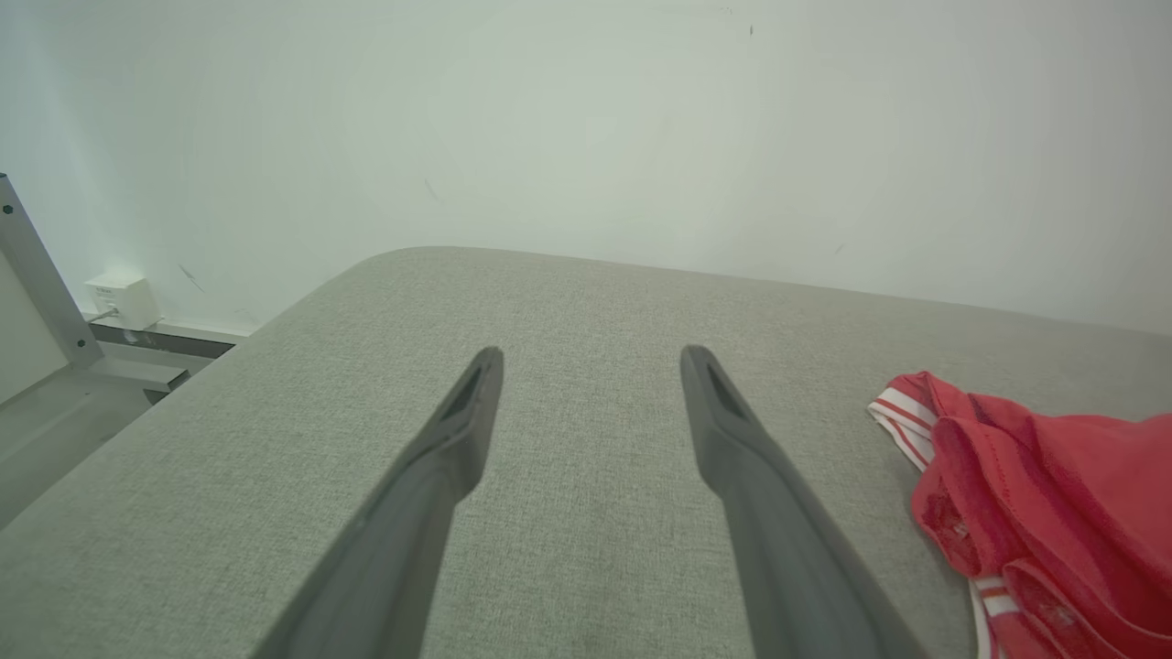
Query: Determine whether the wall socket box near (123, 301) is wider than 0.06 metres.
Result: yep
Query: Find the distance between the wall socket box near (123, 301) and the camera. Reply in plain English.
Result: I'd say 0.727 metres.
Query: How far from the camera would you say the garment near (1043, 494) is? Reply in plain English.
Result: Somewhere near 0.193 metres.
